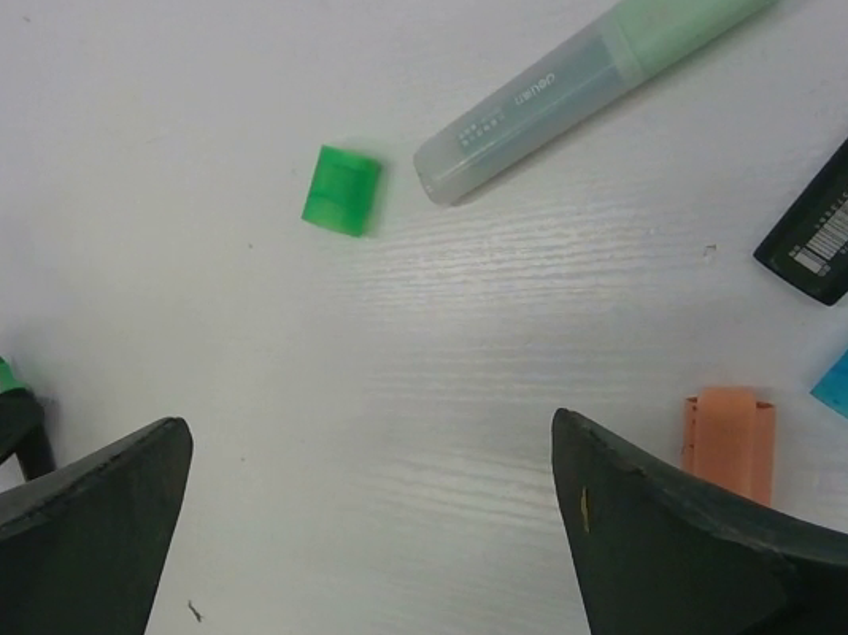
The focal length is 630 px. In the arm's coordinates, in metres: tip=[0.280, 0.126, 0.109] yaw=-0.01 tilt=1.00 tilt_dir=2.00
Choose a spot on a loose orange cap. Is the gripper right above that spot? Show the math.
Loose orange cap: at (729, 442)
Where the gripper would land: (513, 398)
Gap right in the image ≈ 0.070 m
Gap up in the image ≈ -0.007 m
Image right, in the arm's axes = (cos(yaw), sin(yaw)) = (cos(-0.01), sin(-0.01)) = (1.000, -0.010)
Image up, in the arm's axes = (-sin(yaw), cos(yaw)) = (0.010, 1.000)
Move = gap right × image right + gap up × image up = 0.070 × (1.000, -0.010) + (-0.007) × (0.010, 1.000) = (0.070, -0.008) m
New position = tip + move = (0.280, 0.126) + (0.070, -0.008) = (0.350, 0.118) m
Length of the move = √(0.070² + (-0.008)²) = 0.070 m
Lined up (within 0.02 m)? 0.070 ≥ 0.02, so no
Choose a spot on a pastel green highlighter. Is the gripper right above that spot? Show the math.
Pastel green highlighter: at (602, 73)
Where the gripper would land: (513, 398)
Gap right in the image ≈ 0.038 m
Gap up in the image ≈ 0.098 m
Image right, in the arm's axes = (cos(yaw), sin(yaw)) = (cos(-0.01), sin(-0.01)) = (1.000, -0.010)
Image up, in the arm's axes = (-sin(yaw), cos(yaw)) = (0.010, 1.000)
Move = gap right × image right + gap up × image up = 0.038 × (1.000, -0.010) + 0.098 × (0.010, 1.000) = (0.039, 0.098) m
New position = tip + move = (0.280, 0.126) + (0.039, 0.098) = (0.319, 0.224) m
Length of the move = √(0.039² + 0.098²) = 0.105 m
Lined up (within 0.02 m)? 0.105 ≥ 0.02, so no
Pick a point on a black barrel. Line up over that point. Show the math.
Black barrel: at (840, 216)
Where the gripper would land: (513, 398)
Gap right in the image ≈ 0.094 m
Gap up in the image ≈ 0.051 m
Image right, in the arm's axes = (cos(yaw), sin(yaw)) = (cos(-0.01), sin(-0.01)) = (1.000, -0.010)
Image up, in the arm's axes = (-sin(yaw), cos(yaw)) = (0.010, 1.000)
Move = gap right × image right + gap up × image up = 0.094 × (1.000, -0.010) + 0.051 × (0.010, 1.000) = (0.095, 0.050) m
New position = tip + move = (0.280, 0.126) + (0.095, 0.050) = (0.375, 0.176) m
Length of the move = √(0.095² + 0.050²) = 0.107 m
Lined up before the move (within 0.02 m)? 0.107 ≥ 0.02, so no
